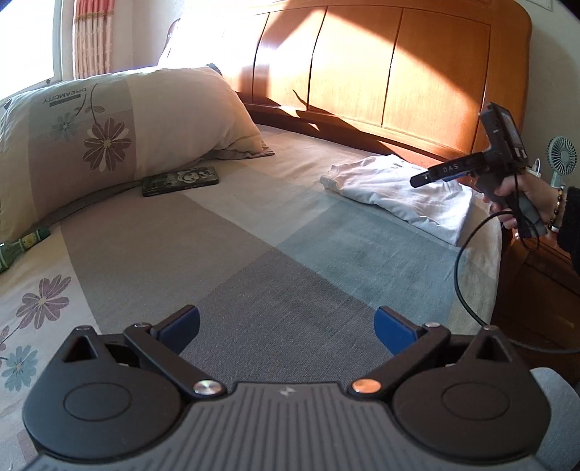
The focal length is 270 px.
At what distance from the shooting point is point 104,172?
0.433 metres

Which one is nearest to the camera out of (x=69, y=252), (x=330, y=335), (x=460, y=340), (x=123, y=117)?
(x=460, y=340)

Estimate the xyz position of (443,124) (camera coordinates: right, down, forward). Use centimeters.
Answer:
(40.0, -30.5, 55.4)

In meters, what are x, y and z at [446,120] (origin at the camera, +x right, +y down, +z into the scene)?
(0.404, -0.315, 0.544)

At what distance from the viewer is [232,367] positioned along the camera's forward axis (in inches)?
8.80

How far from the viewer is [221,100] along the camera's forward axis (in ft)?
1.874

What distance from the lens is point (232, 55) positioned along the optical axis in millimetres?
903

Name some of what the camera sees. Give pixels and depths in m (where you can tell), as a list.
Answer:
- small green fan (560,152)
- wooden headboard (381,73): 0.601 m
- black cable (456,277)
- dark flat case (179,179): 0.513 m
- green bottle (21,249)
- bedspread (253,261): 0.340 m

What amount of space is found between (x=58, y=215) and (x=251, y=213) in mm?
402

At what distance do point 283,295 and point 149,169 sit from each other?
1.356 ft

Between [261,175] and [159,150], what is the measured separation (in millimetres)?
227

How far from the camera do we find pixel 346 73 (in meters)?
0.664

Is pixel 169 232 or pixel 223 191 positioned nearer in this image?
pixel 169 232

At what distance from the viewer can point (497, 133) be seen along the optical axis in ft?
0.753

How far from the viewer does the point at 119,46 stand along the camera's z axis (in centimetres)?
151.6

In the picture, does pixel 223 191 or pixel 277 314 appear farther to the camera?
pixel 223 191

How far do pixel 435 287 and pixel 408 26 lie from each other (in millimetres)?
693

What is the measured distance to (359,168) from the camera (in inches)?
22.16
